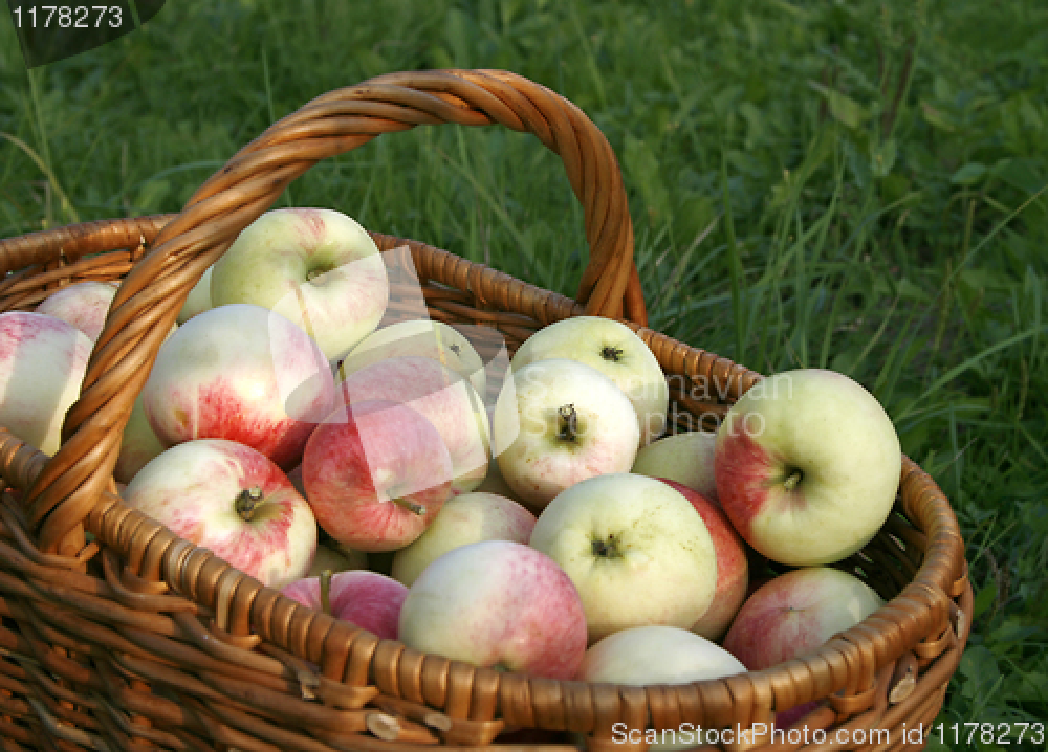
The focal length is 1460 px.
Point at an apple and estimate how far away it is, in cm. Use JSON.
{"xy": [808, 466], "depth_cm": 56.6}
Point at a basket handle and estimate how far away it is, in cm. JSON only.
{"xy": [263, 191], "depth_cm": 49.6}
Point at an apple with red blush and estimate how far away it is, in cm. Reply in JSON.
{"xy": [497, 610], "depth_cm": 47.5}
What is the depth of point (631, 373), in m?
0.650
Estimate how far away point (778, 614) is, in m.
0.550
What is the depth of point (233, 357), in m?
0.571
